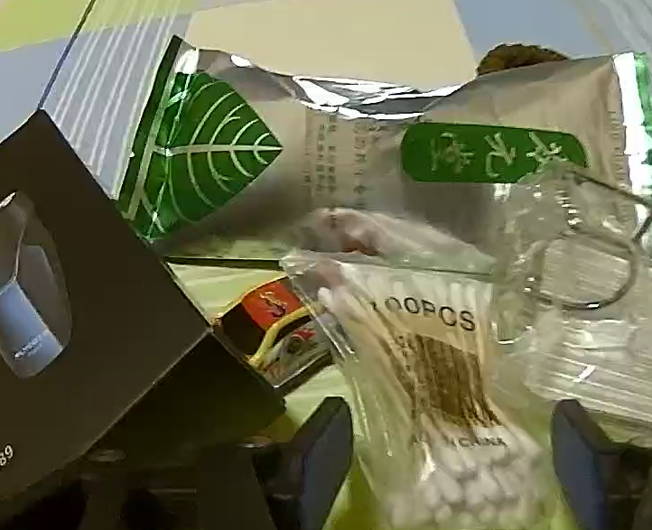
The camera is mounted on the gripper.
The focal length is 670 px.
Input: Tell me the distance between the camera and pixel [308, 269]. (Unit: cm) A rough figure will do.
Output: About 19 cm
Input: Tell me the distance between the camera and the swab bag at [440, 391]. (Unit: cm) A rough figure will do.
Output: About 17 cm
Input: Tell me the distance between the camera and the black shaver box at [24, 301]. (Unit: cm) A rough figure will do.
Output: About 16 cm
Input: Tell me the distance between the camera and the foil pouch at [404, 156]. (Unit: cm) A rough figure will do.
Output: About 21 cm
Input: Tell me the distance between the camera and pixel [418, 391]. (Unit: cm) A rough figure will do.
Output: About 17 cm
